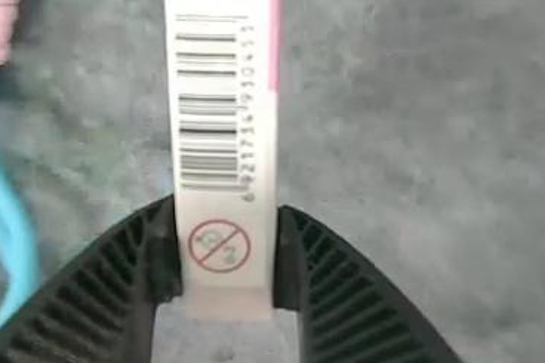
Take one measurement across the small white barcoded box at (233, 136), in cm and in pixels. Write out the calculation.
Physical size ≈ 1.8 cm
Edges: (171, 136), (277, 136)
Size in pixels = 277 - 171 = 106 px
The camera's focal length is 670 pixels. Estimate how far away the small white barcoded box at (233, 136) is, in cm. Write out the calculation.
Distance = focal length * physical size / size in pixels = 670 * 1.8 / 106 = 11.4 cm
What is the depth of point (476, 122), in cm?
19.4
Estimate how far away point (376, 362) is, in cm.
9.1
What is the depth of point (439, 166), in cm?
19.5
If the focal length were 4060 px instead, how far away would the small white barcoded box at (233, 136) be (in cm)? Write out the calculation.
Distance = focal length * physical size / size in pixels = 4060 * 1.8 / 106 = 68.9 cm
